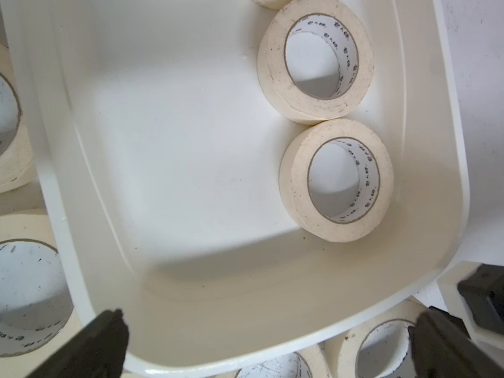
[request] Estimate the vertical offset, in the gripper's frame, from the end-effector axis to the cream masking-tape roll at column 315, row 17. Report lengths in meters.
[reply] up by 0.07
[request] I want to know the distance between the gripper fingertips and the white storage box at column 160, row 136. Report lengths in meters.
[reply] 0.23
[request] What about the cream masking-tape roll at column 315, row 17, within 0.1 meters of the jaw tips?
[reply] no
